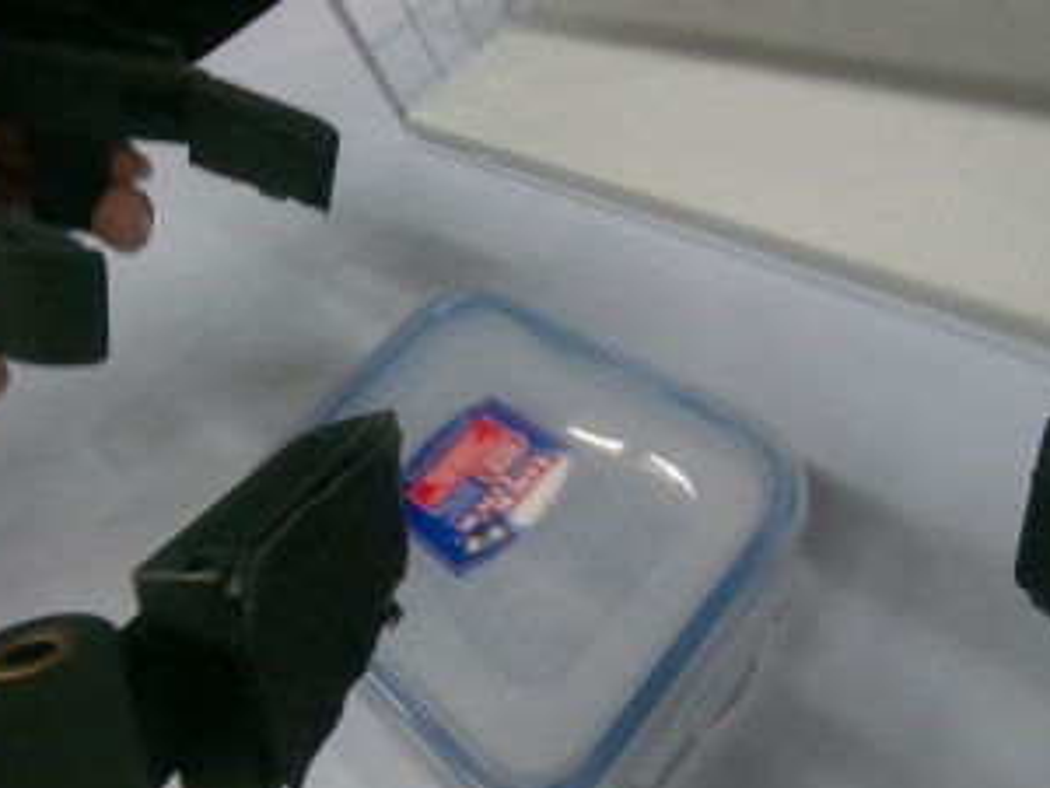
Operator: Set the gripper width for the red-and-blue label: how wide is it?
Robot: About 0.04 m, judging by the image.
Operator: The plastic food box near (607, 499) is how far from the red-and-blue label near (481, 471)?
Robot: Looks like 0.03 m.
